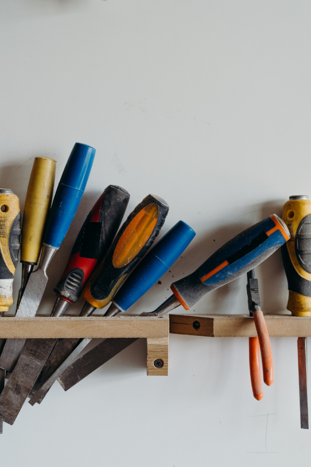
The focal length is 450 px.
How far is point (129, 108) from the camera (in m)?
0.63
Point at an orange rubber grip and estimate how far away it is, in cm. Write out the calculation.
Position in the image: (264, 347)
Edges: (258, 311), (270, 384)
Apparent size = √((270 - 258)² + (384 - 311)²) = 74 px
Actual size ≈ 8.9 cm
Depth = focal length · actual size / apparent size = 450 · 8.9 / 74 = 54.1 cm
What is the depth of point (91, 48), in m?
0.63
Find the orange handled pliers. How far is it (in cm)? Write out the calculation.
Position in the image: (258, 341)
Edges: (252, 269), (262, 397)
Apparent size = √((262 - 252)² + (397 - 269)²) = 128 px
Actual size ≈ 16.1 cm
Depth = focal length · actual size / apparent size = 450 · 16.1 / 128 = 56.6 cm
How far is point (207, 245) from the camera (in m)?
0.64
